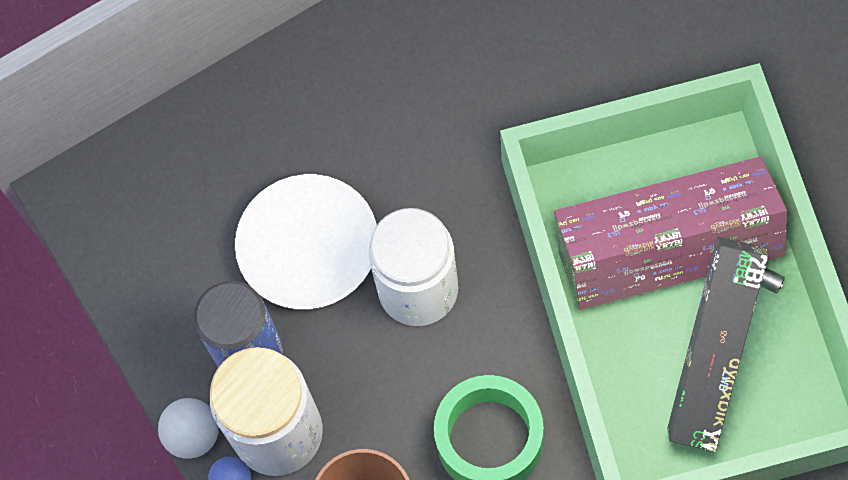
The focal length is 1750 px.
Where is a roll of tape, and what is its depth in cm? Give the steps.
Position in the image: (489, 393)
Edge pixels: (434, 427), (542, 427)
Size in pixels = 542 - 434 = 108 px
Actual size ≈ 9.9 cm
Depth = focal length × actual size / size in pixels = 1750 × 9.9 / 108 = 160.4 cm
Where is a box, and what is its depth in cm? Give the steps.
Position in the image: (667, 231)
Edge pixels: (562, 261), (783, 203)
Size in pixels = √((783 - 562)² + (261 - 203)²) = 228 px
Actual size ≈ 21.2 cm
Depth = focal length × actual size / size in pixels = 1750 × 21.2 / 228 = 162.7 cm
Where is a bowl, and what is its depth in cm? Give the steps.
Position in the image: (305, 241)
Edge pixels: (295, 308), (313, 175)
Size in pixels = √((313 - 295)² + (308 - 175)²) = 134 px
Actual size ≈ 13.7 cm
Depth = focal length × actual size / size in pixels = 1750 × 13.7 / 134 = 178.9 cm
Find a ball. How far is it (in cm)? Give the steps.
Position in the image: (188, 428)
Edge pixels: (176, 401), (198, 455)
Size in pixels = √((198 - 176)² + (455 - 401)²) = 58 px
Actual size ≈ 5.4 cm
Depth = focal length × actual size / size in pixels = 1750 × 5.4 / 58 = 162.9 cm
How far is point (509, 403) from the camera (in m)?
1.652
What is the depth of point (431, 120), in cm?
177.3
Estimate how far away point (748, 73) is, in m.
1.688
